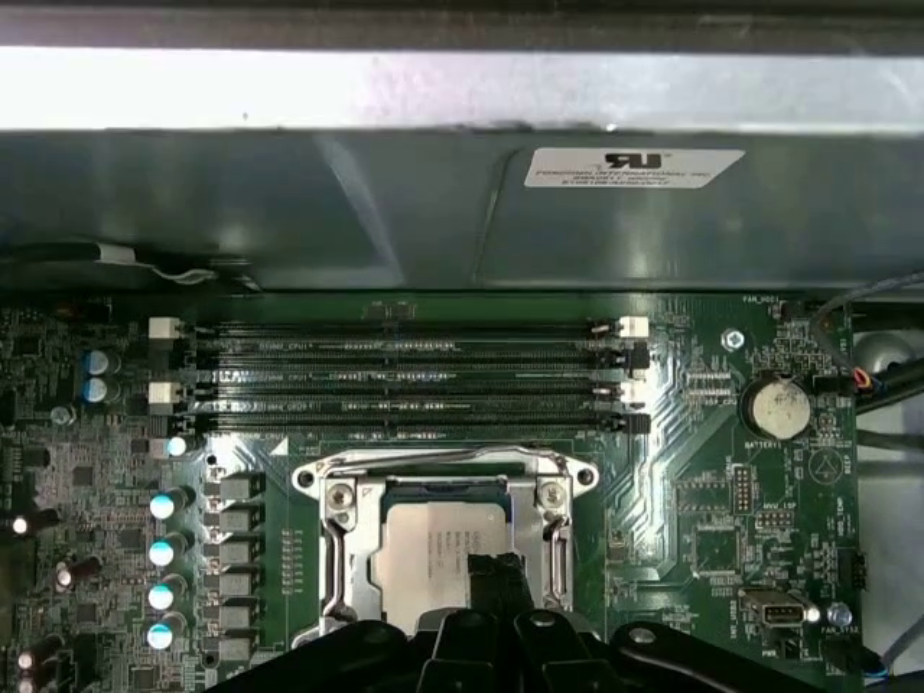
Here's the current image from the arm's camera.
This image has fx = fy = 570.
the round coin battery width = 23 mm
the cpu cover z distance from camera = 186 mm
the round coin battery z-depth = 191 mm
